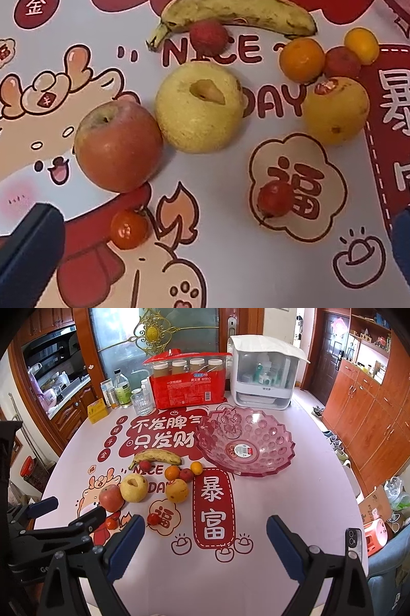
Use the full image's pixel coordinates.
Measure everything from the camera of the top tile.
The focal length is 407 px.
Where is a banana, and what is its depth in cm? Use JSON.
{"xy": [238, 11], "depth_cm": 37.1}
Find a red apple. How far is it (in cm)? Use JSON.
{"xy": [117, 145], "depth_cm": 28.1}
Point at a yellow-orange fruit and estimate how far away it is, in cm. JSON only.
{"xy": [335, 109], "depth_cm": 29.8}
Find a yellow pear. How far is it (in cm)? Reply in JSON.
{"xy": [201, 109], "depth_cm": 28.8}
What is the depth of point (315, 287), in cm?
28.0
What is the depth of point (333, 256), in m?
0.291
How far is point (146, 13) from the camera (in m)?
0.405
